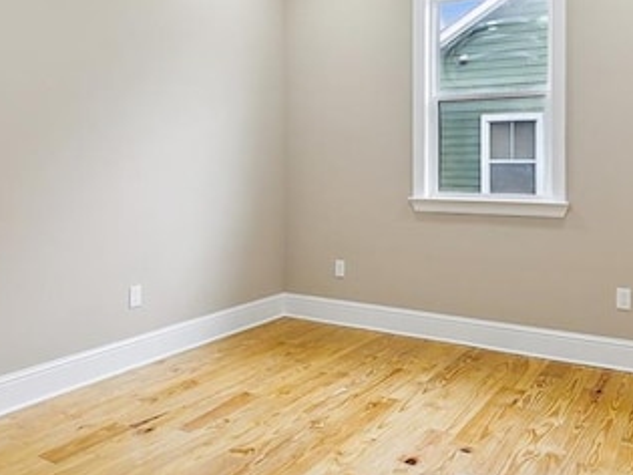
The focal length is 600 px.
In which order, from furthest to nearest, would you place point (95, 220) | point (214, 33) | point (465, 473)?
point (214, 33), point (95, 220), point (465, 473)

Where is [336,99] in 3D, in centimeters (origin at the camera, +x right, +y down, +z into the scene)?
(16, -102, 437)

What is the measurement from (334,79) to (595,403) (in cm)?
274

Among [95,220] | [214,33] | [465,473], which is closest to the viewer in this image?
[465,473]

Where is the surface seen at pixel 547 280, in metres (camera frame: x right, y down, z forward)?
(1.42, 0.26, 3.61)

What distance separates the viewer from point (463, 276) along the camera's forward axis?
392cm

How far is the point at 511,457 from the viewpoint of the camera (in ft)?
7.98

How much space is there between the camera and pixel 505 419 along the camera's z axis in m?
2.79

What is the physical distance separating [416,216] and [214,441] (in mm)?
2071

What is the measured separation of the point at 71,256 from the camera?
328cm

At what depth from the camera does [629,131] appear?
328 cm

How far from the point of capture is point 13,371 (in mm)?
3069

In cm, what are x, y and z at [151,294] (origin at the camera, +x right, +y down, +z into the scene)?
(-97, 33, 373)

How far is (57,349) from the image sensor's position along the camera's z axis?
3.26 meters

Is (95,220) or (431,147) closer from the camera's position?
(95,220)

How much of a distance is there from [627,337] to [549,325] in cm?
44

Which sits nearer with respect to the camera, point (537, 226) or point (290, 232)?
point (537, 226)

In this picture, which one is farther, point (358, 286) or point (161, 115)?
point (358, 286)

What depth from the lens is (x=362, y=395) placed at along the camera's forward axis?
10.3 feet

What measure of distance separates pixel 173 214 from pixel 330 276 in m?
1.28

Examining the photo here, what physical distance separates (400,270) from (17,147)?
8.01ft

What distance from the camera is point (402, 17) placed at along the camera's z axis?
158 inches

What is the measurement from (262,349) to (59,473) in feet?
5.36
